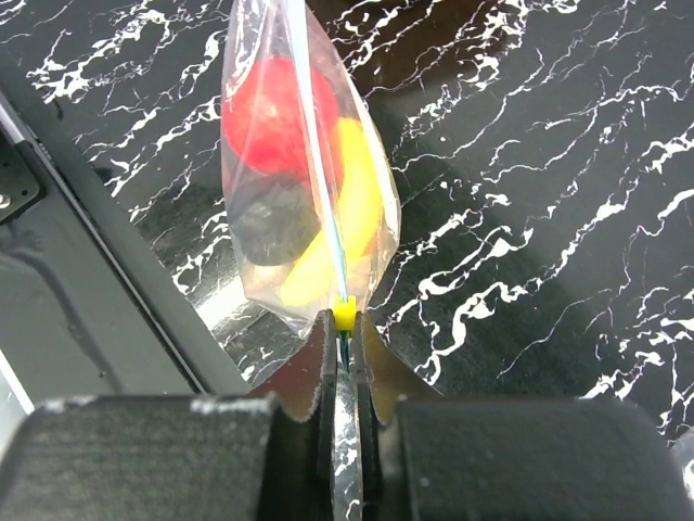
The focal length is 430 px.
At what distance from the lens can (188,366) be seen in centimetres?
37.9

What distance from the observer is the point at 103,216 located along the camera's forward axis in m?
0.417

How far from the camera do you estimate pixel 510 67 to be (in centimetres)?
43.5

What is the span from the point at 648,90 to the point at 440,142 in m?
0.219

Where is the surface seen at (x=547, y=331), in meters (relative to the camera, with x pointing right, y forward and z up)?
(0.173, 0.373, -0.059)

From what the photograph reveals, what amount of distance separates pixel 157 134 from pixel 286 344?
255mm

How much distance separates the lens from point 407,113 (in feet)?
1.403

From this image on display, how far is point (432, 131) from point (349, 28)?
0.493 ft

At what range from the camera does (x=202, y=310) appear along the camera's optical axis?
39.0cm

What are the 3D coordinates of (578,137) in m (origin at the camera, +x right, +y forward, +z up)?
(0.224, 0.414, 0.126)

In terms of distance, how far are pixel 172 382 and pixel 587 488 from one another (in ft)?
1.298

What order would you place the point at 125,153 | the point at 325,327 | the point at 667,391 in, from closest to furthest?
1. the point at 325,327
2. the point at 667,391
3. the point at 125,153

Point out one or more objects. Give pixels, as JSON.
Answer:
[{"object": "small yellow slider", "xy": [346, 315]}, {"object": "bag", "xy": [309, 163]}]

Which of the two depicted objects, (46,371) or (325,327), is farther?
(46,371)

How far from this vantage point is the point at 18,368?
1.249ft

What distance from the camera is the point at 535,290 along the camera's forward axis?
0.382 metres

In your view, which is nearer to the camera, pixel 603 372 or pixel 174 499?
pixel 174 499

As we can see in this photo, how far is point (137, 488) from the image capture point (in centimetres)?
3.0
